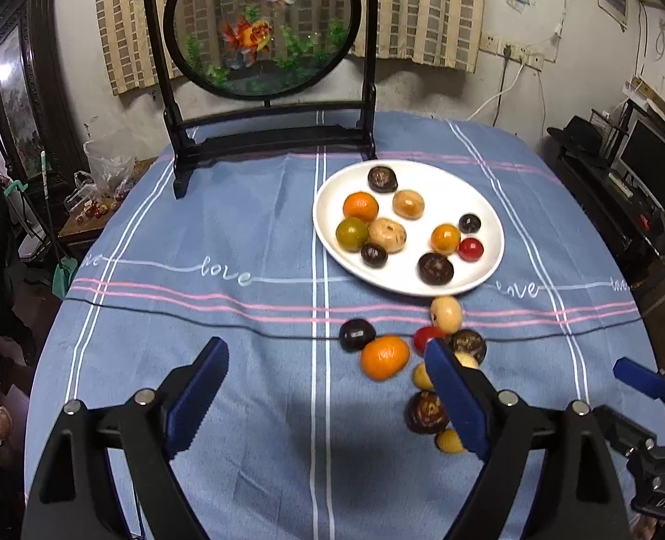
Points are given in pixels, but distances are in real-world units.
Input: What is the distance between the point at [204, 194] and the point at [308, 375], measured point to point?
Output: Around 0.338 meters
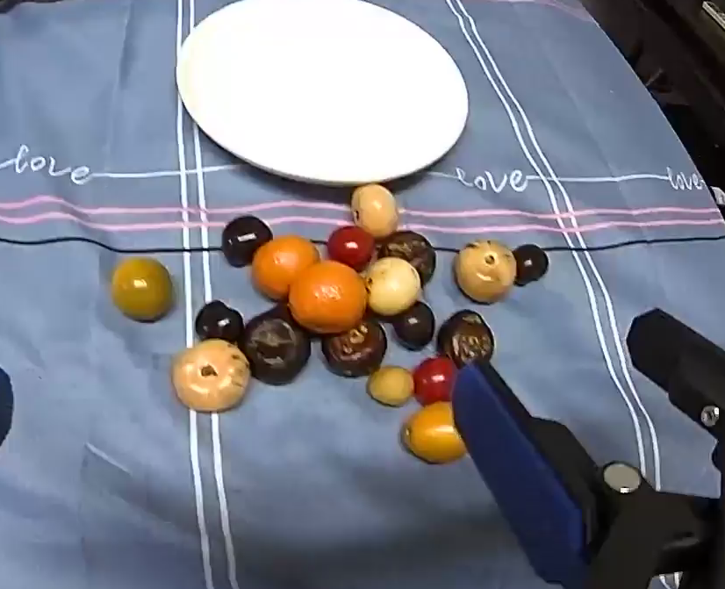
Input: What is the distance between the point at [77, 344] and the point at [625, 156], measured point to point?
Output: Around 0.519 meters
